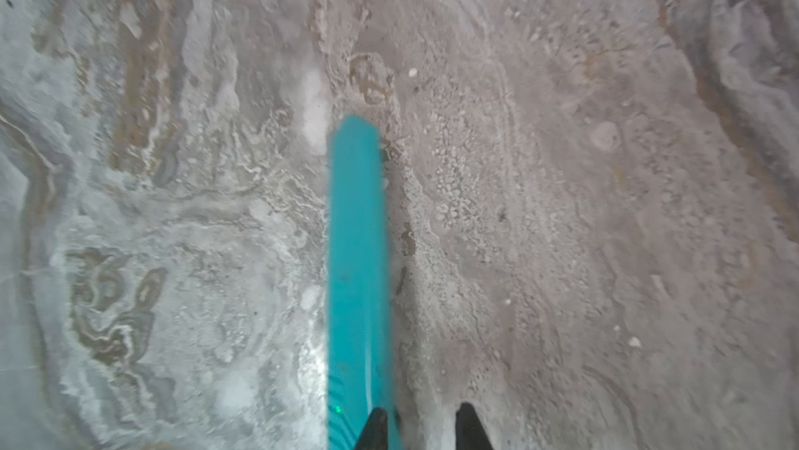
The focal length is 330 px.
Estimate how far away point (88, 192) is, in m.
0.149
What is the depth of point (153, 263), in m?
0.143
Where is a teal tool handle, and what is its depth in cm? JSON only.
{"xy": [358, 265], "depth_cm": 11.8}
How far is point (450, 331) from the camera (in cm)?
12.7
